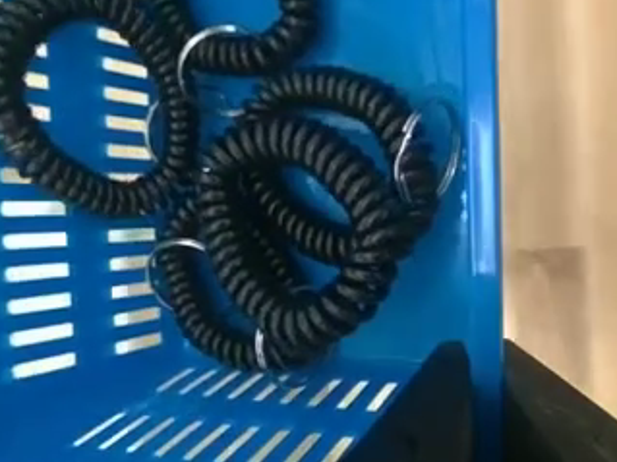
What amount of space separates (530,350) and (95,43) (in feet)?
0.730

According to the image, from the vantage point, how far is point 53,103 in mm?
158

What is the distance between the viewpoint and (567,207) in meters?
0.280

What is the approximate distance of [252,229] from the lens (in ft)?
0.503

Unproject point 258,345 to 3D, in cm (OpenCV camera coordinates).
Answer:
(-1.1, 2.7, 15.2)

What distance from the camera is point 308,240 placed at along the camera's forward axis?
0.488 ft

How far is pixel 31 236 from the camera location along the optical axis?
0.509ft

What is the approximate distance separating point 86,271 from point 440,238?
0.283 ft

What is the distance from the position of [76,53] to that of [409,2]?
0.262 feet

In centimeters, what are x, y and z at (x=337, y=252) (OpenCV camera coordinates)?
(0.7, 0.5, 14.6)

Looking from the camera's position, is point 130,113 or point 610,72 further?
point 610,72

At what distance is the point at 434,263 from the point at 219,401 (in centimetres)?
6.0

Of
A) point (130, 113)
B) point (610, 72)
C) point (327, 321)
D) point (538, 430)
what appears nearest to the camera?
point (538, 430)

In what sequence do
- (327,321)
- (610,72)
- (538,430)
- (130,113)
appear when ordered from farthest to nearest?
1. (610,72)
2. (130,113)
3. (327,321)
4. (538,430)

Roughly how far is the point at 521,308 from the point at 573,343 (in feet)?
0.097

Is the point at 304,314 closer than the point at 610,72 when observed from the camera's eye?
Yes

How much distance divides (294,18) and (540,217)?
179 millimetres

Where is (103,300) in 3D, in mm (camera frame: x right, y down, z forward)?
(-49, 17, 166)

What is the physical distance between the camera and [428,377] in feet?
0.281

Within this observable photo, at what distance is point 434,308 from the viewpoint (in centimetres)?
14.6

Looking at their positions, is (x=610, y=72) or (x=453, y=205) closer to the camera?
(x=453, y=205)

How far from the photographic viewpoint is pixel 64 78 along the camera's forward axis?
16.1 cm

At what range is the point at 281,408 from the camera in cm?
14.4
